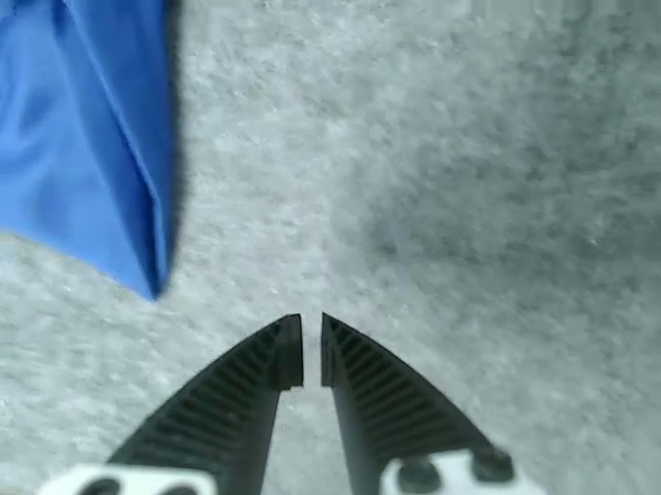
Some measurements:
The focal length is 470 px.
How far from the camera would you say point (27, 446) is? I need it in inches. 7.3
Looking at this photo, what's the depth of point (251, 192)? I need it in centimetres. 14.7
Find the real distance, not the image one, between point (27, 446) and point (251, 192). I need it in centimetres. 14.1
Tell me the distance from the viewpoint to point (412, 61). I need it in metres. 0.131
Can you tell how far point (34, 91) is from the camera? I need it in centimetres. 14.1
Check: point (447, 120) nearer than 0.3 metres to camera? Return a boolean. True
